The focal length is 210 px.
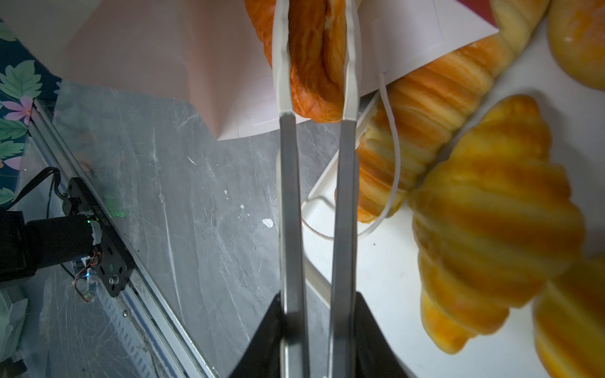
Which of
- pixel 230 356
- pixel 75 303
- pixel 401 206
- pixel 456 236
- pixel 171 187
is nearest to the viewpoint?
pixel 456 236

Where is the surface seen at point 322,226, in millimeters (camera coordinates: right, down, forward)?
(6, 37, 190)

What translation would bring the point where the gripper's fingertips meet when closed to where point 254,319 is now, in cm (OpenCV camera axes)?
(-6.7, 9.0, 13.7)

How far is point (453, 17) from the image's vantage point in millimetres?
119

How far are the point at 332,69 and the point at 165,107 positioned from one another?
254 mm

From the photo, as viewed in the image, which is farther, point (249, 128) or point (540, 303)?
point (249, 128)

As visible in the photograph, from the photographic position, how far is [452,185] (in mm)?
117

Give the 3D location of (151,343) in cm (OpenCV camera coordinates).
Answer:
(-23.3, 21.3, 29.8)

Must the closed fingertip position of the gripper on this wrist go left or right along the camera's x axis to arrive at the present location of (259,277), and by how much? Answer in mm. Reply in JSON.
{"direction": "left", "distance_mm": 60}

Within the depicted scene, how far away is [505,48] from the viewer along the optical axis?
0.12 meters

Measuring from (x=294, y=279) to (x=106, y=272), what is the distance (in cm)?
41.3

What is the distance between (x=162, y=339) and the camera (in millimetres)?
295

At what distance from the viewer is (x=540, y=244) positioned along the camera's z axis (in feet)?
0.32

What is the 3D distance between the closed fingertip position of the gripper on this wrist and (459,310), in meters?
0.09

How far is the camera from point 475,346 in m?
0.15

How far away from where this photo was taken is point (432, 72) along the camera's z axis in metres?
0.13

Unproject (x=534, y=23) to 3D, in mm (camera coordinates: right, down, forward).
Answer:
(119, -82, 115)

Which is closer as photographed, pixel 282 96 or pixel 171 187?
pixel 282 96

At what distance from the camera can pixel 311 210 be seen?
7.60 inches

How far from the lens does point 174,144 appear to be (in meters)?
0.27

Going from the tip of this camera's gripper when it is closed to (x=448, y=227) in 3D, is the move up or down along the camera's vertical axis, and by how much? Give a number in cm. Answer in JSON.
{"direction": "up", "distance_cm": 2.8}

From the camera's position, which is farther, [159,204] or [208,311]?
[159,204]

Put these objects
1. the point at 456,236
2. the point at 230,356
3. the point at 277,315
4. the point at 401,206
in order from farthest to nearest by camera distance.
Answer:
the point at 230,356 → the point at 401,206 → the point at 456,236 → the point at 277,315

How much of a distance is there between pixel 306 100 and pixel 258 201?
0.13 m

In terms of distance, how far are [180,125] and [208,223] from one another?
0.397 feet

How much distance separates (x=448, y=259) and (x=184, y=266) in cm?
29.6

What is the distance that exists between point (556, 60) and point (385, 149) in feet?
0.33
